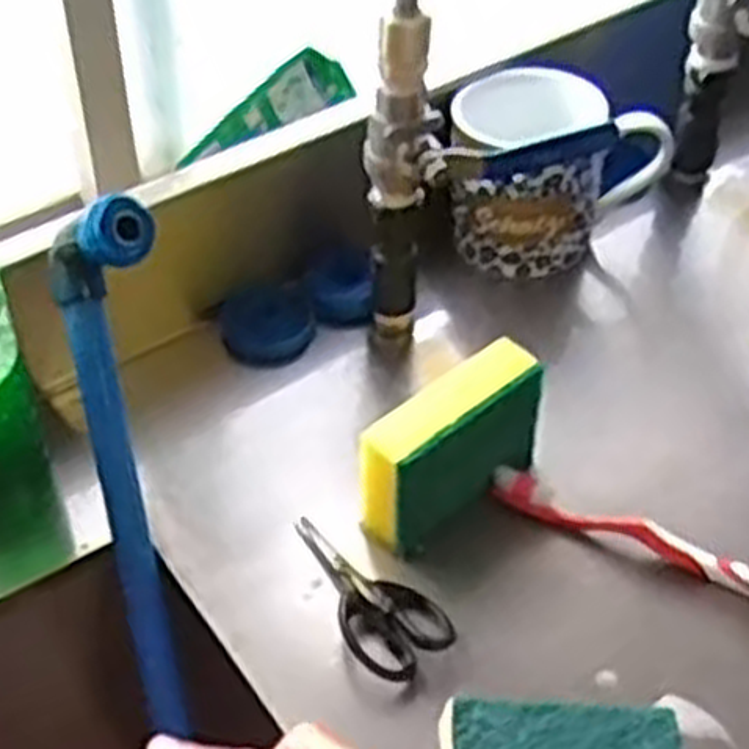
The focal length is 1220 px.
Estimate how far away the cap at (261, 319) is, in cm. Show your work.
Opposite edges: (218, 323), (316, 323)
Actual size ~ 6.0 cm
Size in pixels = 316 - 218 = 98 px
Distance from the camera = focal length * actual size / size in pixels = 1220 * 6.0 / 98 = 74.7 cm
